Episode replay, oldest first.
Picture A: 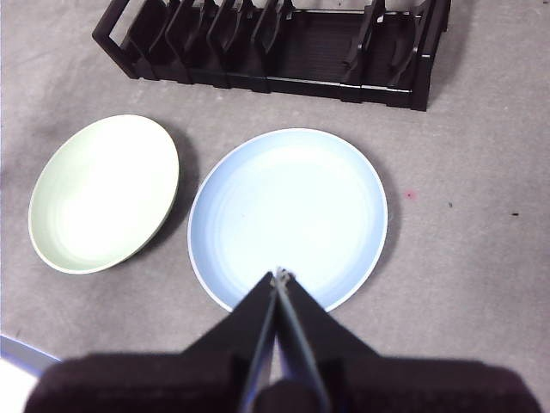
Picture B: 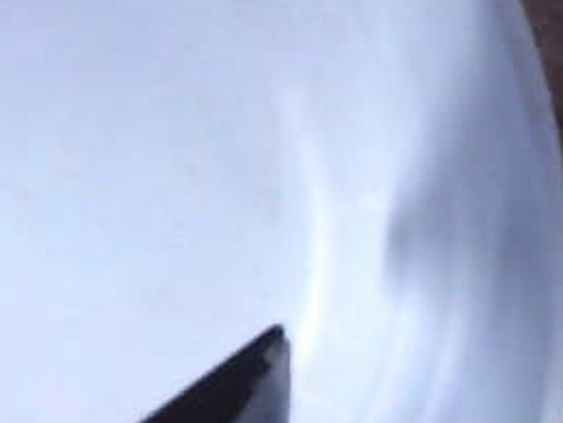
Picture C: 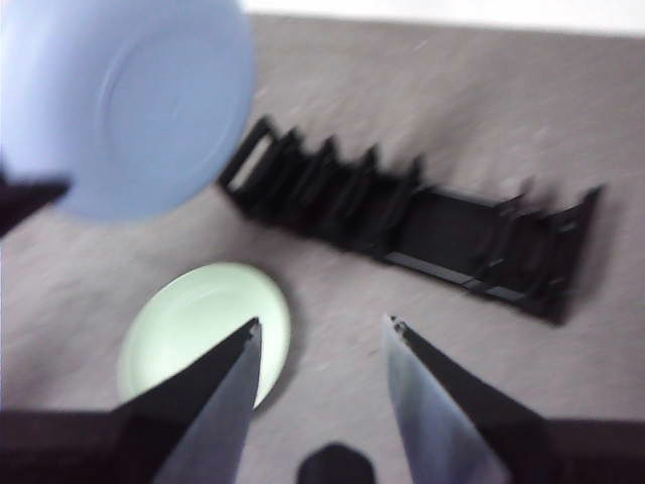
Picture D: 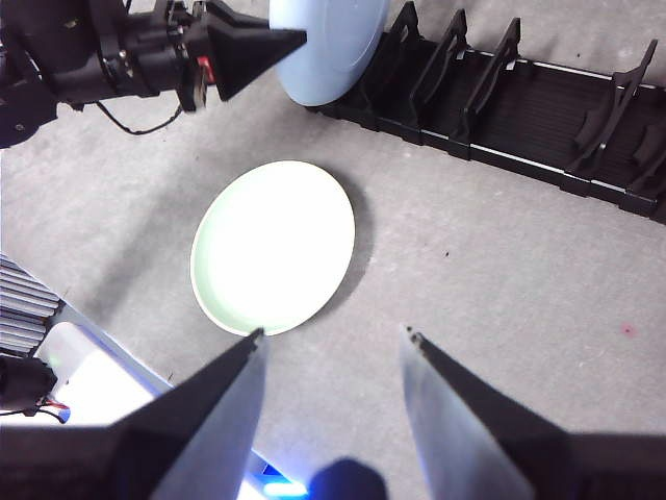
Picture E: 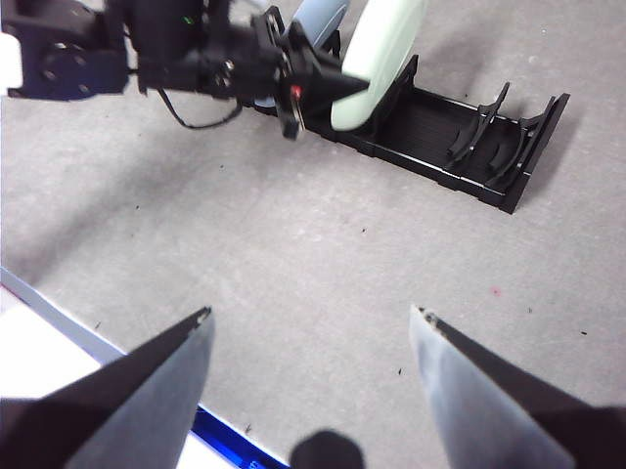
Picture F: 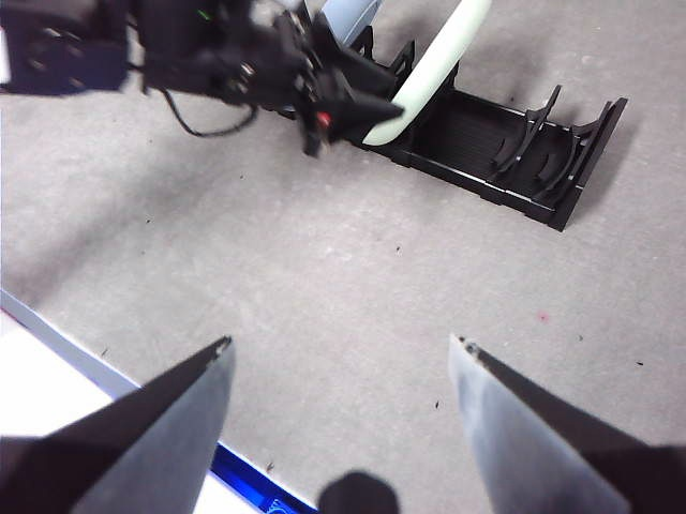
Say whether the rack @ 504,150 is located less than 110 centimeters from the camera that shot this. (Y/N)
Y.

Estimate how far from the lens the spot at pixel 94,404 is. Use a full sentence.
The depth of the spot at pixel 94,404 is 49.1 centimeters.

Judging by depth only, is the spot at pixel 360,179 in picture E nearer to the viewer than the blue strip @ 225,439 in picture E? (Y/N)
N.

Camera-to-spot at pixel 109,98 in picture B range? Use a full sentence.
The spot at pixel 109,98 in picture B is at a depth of 17.1 centimeters.

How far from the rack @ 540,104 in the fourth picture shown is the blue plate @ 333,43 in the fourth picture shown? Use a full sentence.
Measured point to point, the blue plate @ 333,43 in the fourth picture shown and the rack @ 540,104 in the fourth picture shown are 21.1 centimeters apart.

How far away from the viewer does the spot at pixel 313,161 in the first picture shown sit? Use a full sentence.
The estimated depth of the spot at pixel 313,161 in the first picture shown from the camera is 41.9 centimeters.

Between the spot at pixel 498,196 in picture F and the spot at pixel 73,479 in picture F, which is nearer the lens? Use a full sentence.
Between the spot at pixel 73,479 in picture F and the spot at pixel 498,196 in picture F, the one closer to the camera is the spot at pixel 73,479 in picture F.

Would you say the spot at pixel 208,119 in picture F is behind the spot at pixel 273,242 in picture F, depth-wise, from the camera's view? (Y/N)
Y.

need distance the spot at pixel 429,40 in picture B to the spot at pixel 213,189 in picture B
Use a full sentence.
The 3D distance between the spot at pixel 429,40 in picture B and the spot at pixel 213,189 in picture B comes to 4.7 centimeters.

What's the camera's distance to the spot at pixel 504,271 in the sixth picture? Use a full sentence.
Seen from the camera, the spot at pixel 504,271 in the sixth picture lies at a depth of 49.3 centimeters.

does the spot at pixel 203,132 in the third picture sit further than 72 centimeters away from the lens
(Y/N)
N.

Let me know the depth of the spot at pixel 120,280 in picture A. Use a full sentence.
The spot at pixel 120,280 in picture A sits 42.8 centimeters from the camera.

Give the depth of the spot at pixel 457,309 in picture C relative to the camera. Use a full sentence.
In camera coordinates, the spot at pixel 457,309 in picture C has a depth of 47.3 centimeters.

